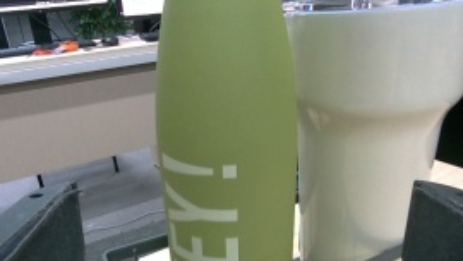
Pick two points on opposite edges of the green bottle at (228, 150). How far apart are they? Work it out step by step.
Physical size: about 6.6 cm
Edge pixels: (156, 150), (297, 150)
Size in the image = 297 - 156 = 141 px
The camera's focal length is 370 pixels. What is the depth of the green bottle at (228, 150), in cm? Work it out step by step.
Distance from the camera = focal length * physical size / size in the image = 370 * 6.6 / 141 = 17.3 cm
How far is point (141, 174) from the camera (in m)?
2.16
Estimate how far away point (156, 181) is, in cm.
205.1
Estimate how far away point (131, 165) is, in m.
2.27
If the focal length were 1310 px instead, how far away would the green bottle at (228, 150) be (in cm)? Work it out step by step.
Distance from the camera = focal length * physical size / size in the image = 1310 * 6.6 / 141 = 61.3 cm
